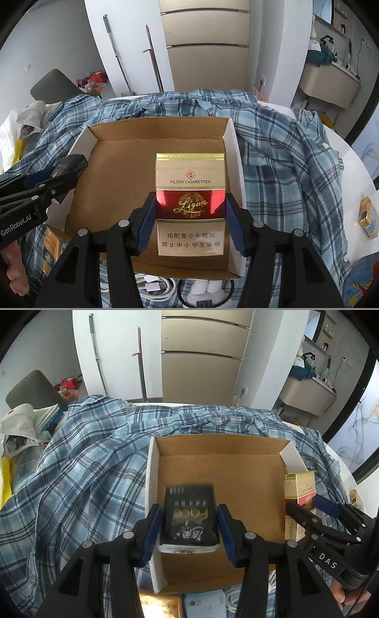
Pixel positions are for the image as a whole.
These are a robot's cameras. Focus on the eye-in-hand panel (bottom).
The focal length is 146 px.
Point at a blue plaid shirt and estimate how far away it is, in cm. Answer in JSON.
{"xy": [80, 461], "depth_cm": 17.8}
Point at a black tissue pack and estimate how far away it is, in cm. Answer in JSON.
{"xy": [189, 514], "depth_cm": 10.8}
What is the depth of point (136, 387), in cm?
131.1
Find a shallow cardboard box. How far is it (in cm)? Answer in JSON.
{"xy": [220, 461], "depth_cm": 22.3}
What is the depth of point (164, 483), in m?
0.194
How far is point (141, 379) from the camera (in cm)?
96.9
